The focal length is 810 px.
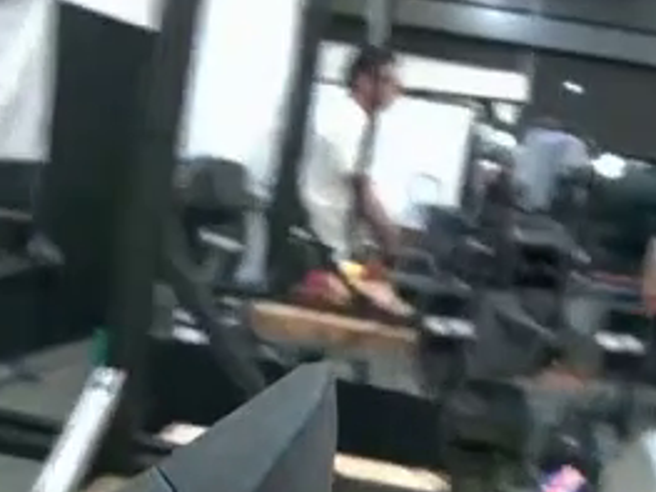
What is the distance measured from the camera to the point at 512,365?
63.3 cm

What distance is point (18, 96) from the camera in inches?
154.88

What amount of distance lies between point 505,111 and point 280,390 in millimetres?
4106

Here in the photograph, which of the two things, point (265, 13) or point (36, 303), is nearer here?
point (36, 303)

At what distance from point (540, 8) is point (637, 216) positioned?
113.7cm

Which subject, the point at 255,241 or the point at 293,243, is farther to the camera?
the point at 293,243

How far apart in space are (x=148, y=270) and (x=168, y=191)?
8.1cm

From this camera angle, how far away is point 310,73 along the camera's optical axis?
3104 millimetres

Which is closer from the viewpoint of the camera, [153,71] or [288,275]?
[153,71]

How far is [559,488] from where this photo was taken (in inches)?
32.74

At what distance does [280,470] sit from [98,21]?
14.091ft

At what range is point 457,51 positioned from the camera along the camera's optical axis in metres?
4.11

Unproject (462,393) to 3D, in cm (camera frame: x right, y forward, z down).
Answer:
(13.1, 76.8, 14.2)

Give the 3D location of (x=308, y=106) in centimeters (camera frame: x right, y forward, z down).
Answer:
(-6.1, 308.8, -51.9)

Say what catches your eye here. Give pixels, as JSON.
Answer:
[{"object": "person", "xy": [367, 108]}]

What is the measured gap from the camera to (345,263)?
2438 mm

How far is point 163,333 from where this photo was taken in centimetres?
86.2

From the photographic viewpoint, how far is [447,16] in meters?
4.12
